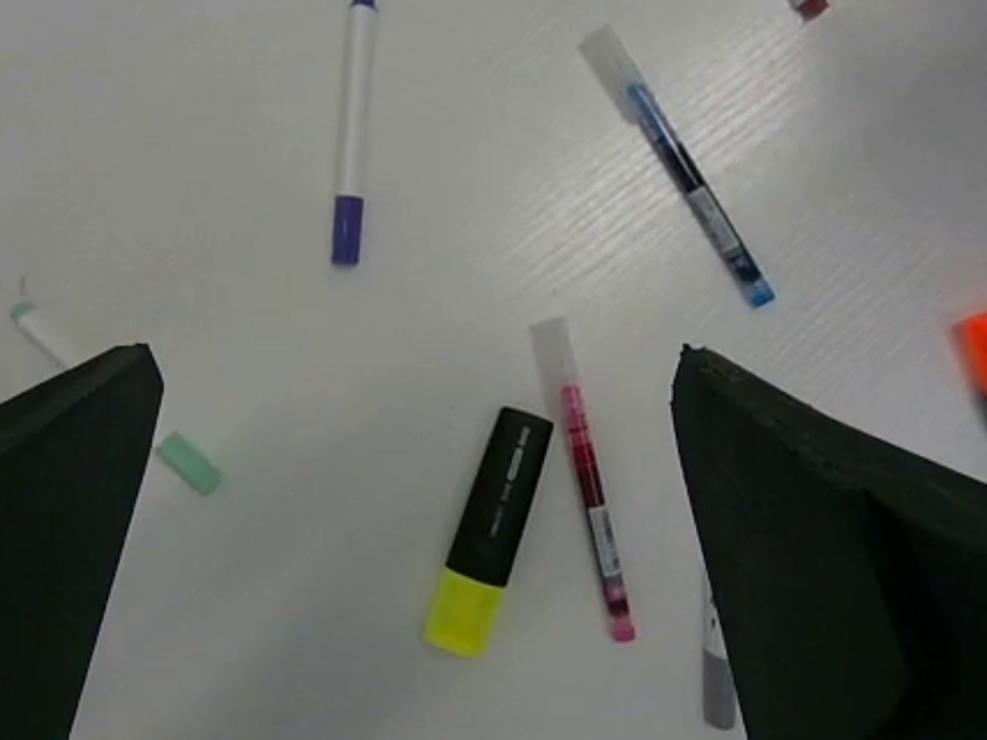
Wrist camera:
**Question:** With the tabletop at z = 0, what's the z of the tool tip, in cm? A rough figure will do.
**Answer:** 25 cm

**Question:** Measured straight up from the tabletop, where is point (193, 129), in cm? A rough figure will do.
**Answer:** 0 cm

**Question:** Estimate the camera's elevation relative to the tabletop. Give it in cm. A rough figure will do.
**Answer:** 40 cm

